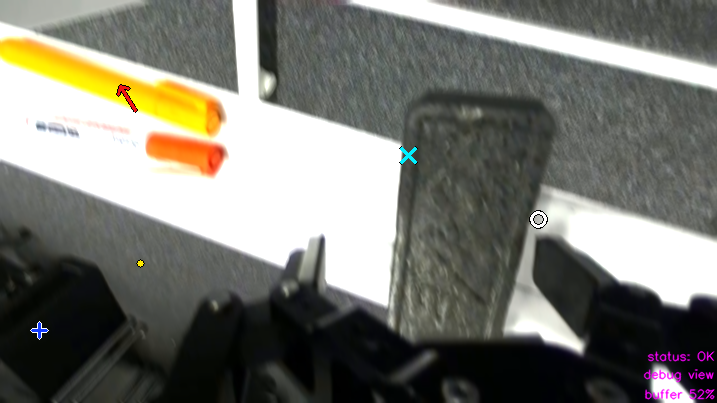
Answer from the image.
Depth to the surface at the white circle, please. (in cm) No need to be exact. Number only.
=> 18
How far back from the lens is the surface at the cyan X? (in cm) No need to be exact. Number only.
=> 14
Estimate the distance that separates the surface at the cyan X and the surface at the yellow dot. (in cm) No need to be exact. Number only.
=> 222
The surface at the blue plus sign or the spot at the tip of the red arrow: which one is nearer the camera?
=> spot at the tip of the red arrow
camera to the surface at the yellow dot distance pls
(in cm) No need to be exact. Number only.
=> 202
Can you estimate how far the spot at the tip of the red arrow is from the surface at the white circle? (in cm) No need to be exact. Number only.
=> 22
